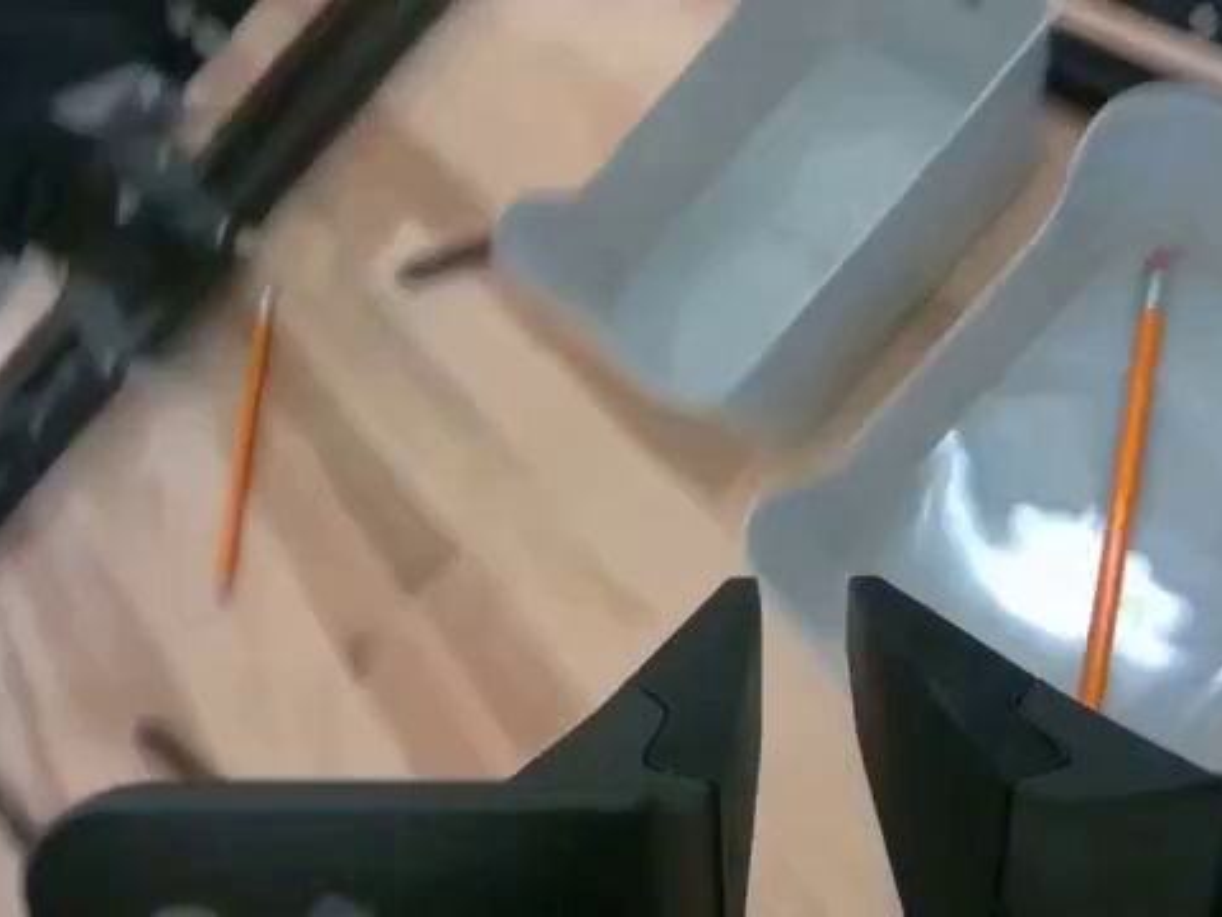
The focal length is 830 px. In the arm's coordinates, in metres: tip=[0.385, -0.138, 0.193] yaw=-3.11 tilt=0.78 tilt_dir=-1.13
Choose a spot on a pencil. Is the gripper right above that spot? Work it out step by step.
Pencil: at (1146, 334)
Going straight down, the gripper lands at: (966, 702)
Offset right in the picture ≈ 0.076 m
Offset up in the picture ≈ 0.127 m
Picture right, in the arm's axes = (cos(yaw), sin(yaw)) = (cos(-3.11), sin(-3.11)) = (-1.000, -0.032)
Picture up, in the arm's axes = (-sin(yaw), cos(yaw)) = (0.032, -1.000)
Move = offset right × picture right + offset up × picture up = 0.076 × (-1.000, -0.032) + 0.127 × (0.032, -1.000) = (-0.072, -0.129) m
Goal = tip + move = (0.385, -0.138) + (-0.072, -0.129) = (0.313, -0.267) m
Distance to move = √((-0.072)² + (-0.129)²) = 0.148 m
Lined up (within 0.02 m)? 0.148 ≥ 0.02, so no
